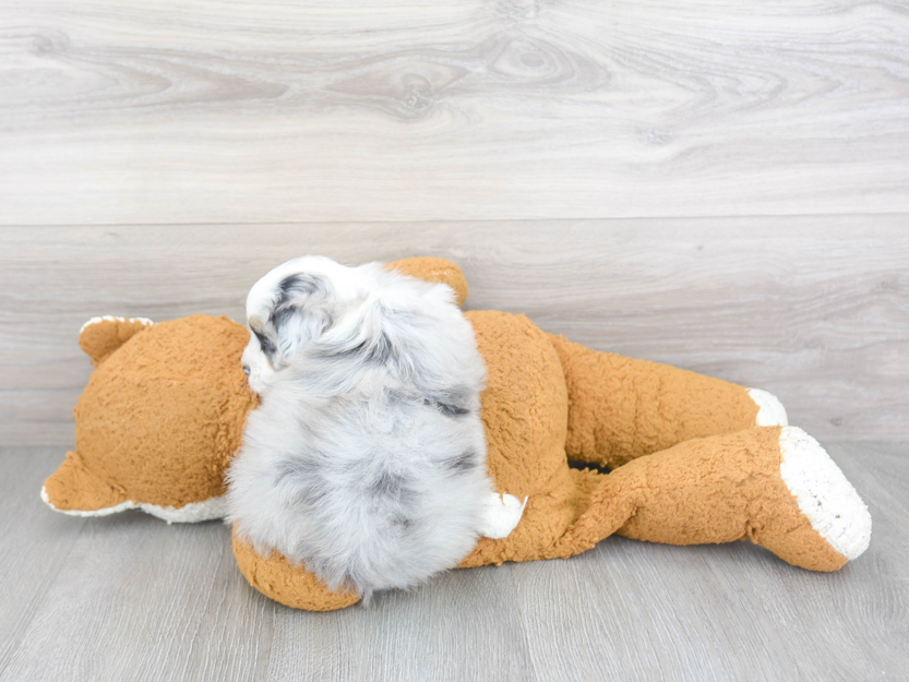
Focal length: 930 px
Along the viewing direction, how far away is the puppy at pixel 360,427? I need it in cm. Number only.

58.4

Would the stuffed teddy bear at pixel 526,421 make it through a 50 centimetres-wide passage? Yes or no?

yes

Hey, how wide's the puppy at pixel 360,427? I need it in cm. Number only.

15.6

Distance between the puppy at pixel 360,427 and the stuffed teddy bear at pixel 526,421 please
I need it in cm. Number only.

13.8

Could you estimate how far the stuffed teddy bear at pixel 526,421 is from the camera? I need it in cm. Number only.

65.8

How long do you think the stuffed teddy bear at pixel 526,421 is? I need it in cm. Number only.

57.8

